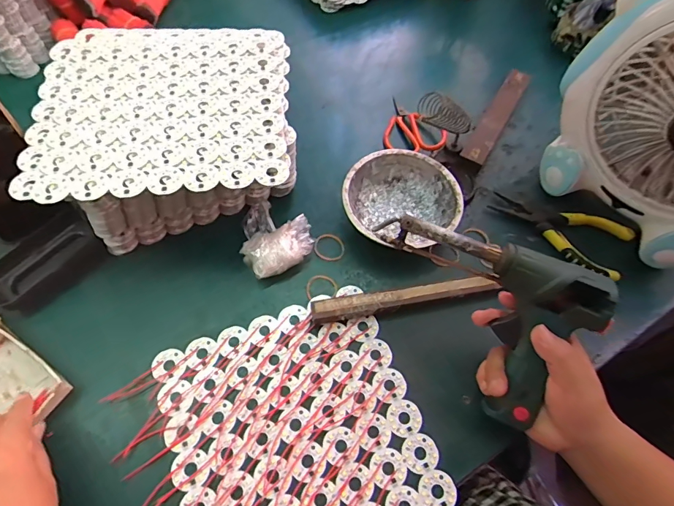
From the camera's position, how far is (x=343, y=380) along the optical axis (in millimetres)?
380

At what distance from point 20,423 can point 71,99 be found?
0.967 feet

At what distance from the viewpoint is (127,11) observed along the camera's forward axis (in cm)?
60.6

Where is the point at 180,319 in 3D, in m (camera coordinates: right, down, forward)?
(-0.155, 0.066, 0.404)

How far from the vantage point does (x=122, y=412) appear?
0.358m

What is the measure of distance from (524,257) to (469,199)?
188 mm

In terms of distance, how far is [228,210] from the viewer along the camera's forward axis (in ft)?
1.532

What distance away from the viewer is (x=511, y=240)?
462 mm

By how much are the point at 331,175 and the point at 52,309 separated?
0.330 metres

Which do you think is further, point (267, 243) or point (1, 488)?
point (267, 243)

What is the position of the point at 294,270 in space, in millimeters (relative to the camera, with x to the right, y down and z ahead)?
(-46, 19, 438)

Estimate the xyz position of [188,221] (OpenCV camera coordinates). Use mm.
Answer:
(-161, -34, 445)

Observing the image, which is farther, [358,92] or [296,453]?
[358,92]

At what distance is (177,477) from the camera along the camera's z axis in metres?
0.335

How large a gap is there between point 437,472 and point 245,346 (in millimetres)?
204

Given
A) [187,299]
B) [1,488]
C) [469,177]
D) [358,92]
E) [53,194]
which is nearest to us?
[1,488]

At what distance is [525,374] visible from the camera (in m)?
0.328

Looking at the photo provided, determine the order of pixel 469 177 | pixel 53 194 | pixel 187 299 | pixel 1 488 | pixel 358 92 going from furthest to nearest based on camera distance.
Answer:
1. pixel 358 92
2. pixel 469 177
3. pixel 187 299
4. pixel 53 194
5. pixel 1 488

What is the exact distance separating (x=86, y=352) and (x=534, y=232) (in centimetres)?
47.7

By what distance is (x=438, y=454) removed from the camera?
35.0 cm

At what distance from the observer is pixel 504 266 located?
321 millimetres

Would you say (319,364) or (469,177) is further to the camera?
(469,177)

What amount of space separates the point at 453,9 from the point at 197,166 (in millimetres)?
613
